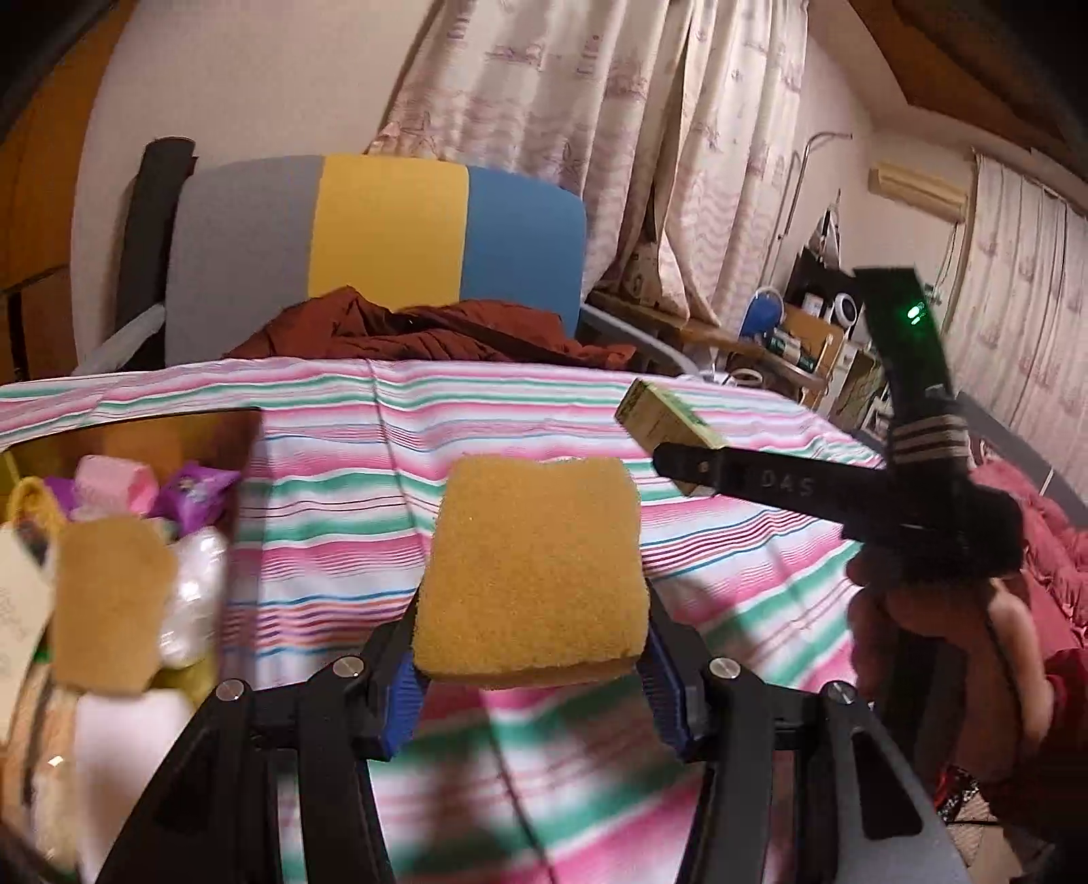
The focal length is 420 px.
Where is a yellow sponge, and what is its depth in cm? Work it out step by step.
Pixel: (534, 587)
Edges: (426, 570), (642, 575)
Apparent size = √((642 - 426)² + (575 - 570)²) = 216 px
Physical size ≈ 5.0 cm
Distance from the camera = focal length · physical size / apparent size = 420 · 5.0 / 216 = 9.7 cm
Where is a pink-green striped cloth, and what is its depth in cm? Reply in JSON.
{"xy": [511, 787], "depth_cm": 12.5}
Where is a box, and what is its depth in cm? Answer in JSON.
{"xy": [651, 413], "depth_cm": 23.2}
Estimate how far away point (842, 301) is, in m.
1.901
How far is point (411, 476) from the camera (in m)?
0.283
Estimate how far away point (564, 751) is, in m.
0.143
